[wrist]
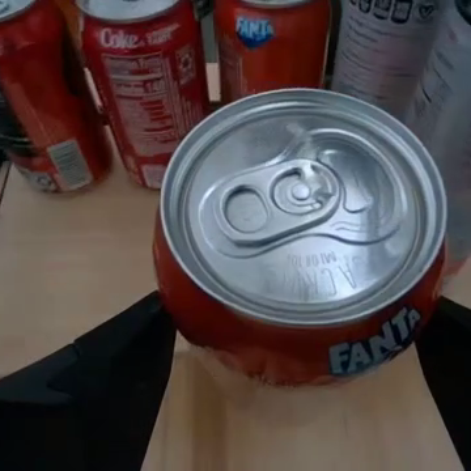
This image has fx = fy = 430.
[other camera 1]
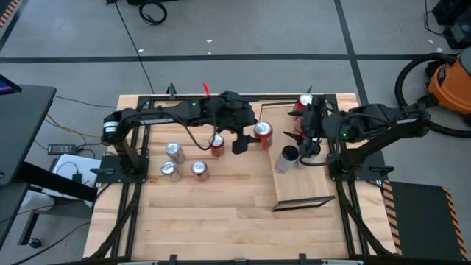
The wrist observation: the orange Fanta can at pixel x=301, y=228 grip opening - 56 millimeters
